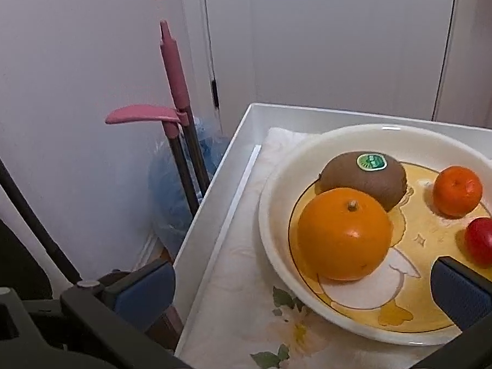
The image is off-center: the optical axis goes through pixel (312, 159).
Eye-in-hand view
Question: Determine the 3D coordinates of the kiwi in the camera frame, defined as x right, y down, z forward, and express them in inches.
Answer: (2.0, 0.1, 11.2)

